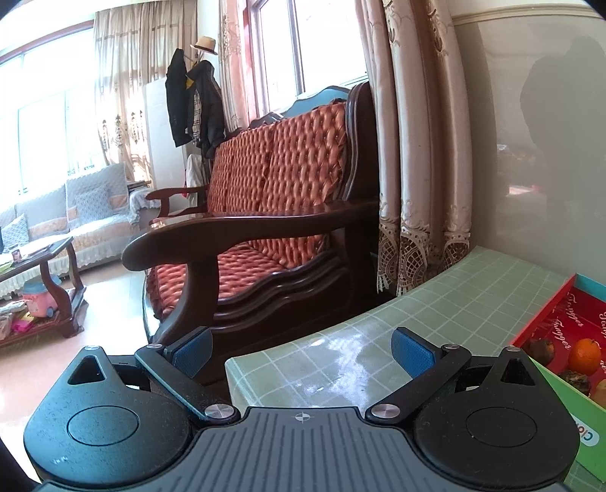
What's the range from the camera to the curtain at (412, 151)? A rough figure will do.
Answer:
51 cm
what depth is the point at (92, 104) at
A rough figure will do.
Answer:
224 cm
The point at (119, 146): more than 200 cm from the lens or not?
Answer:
yep
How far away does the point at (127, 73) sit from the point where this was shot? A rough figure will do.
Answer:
234 cm
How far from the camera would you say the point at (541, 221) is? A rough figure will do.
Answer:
43 cm
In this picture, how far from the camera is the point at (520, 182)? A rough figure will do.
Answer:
45 cm
